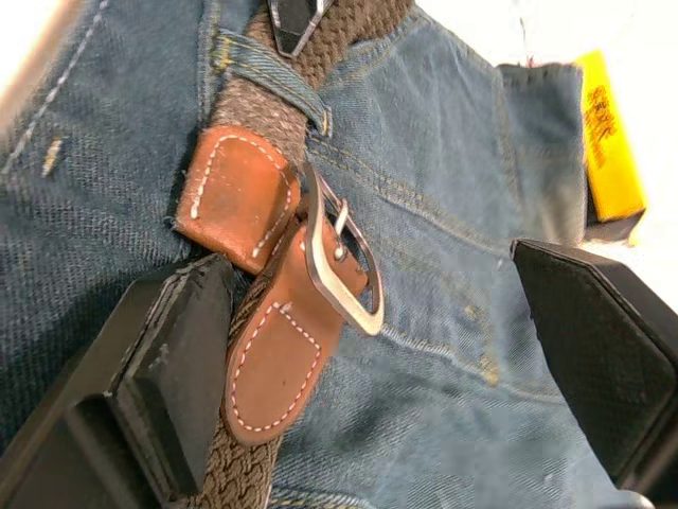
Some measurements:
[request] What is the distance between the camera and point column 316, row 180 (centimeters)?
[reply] 11.4 centimeters.
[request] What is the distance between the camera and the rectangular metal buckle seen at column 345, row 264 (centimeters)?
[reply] 11.6 centimeters.
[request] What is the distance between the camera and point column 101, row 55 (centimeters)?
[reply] 9.6 centimeters.
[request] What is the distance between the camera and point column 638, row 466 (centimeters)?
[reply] 6.4 centimeters.
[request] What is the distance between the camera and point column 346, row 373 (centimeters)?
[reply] 13.1 centimeters.
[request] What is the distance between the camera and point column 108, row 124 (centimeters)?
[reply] 9.3 centimeters.
